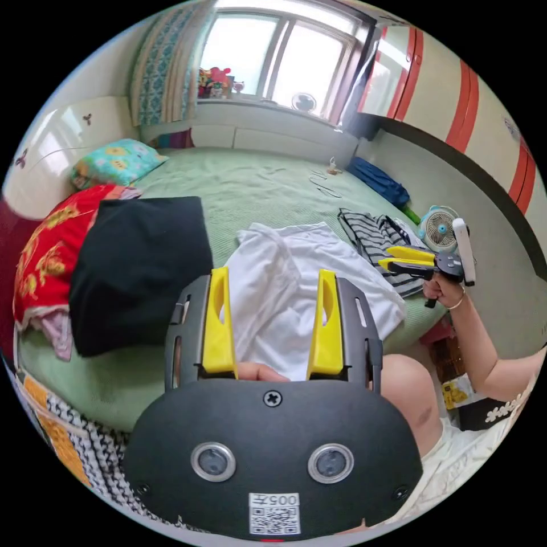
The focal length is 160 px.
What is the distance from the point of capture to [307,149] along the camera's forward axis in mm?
1474

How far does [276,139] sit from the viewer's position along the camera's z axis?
133.0 cm

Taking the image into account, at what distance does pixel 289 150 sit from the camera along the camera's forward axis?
4.776 ft

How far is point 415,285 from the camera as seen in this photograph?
0.481m

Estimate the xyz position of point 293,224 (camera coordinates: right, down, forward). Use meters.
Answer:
(0.067, -0.192, 0.573)

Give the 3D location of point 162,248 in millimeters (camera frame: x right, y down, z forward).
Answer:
(-234, -58, 280)

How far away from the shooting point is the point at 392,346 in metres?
0.374

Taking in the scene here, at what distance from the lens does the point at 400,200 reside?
1230 mm

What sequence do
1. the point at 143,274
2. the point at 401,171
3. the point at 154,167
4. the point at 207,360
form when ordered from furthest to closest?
1. the point at 401,171
2. the point at 154,167
3. the point at 143,274
4. the point at 207,360

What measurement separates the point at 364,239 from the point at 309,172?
0.941m

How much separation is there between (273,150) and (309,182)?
87.3 cm

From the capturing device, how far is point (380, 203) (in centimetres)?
113.2

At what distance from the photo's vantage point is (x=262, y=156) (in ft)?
4.022

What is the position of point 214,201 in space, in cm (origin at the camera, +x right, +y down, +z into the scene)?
(-24.4, -29.8, 57.3)

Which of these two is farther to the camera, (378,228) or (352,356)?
(378,228)

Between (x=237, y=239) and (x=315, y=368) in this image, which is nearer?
(x=315, y=368)

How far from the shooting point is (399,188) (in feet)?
3.877

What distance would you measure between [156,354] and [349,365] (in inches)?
13.47

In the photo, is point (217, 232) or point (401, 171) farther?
point (401, 171)

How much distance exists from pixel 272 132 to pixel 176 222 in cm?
165.4

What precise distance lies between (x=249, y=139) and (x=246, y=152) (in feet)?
0.715

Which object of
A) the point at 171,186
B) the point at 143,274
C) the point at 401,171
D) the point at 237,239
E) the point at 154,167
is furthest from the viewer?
the point at 401,171

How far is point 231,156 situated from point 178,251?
1208mm
